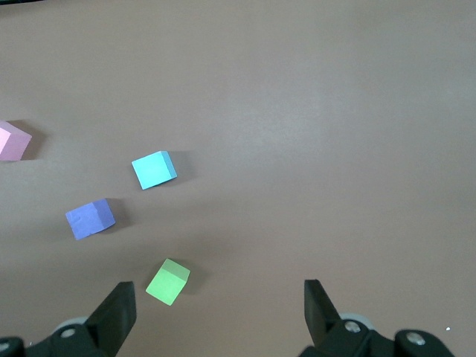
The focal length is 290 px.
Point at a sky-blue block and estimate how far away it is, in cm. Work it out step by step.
Location: (154, 169)
Edges: (137, 176), (171, 162)
Size in the image = √((171 - 137)² + (176 - 162)²) = 37 px
Real size ≈ 7.1 cm
Distance = focal length · real size / size in the image = 290 · 7.1 / 37 = 55.6 cm
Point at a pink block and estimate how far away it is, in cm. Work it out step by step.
Location: (13, 139)
Edges: (15, 127), (15, 160)
Size in the image = 160 - 127 = 33 px
Real size ≈ 6.8 cm
Distance = focal length · real size / size in the image = 290 · 6.8 / 33 = 59.8 cm
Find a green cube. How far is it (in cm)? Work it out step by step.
Location: (171, 278)
Edges: (157, 273), (181, 290)
Size in the image = √((181 - 157)² + (290 - 273)²) = 29 px
Real size ≈ 5.9 cm
Distance = focal length · real size / size in the image = 290 · 5.9 / 29 = 59.0 cm
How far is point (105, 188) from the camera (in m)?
0.617
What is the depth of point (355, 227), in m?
0.636
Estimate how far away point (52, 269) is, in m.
0.624
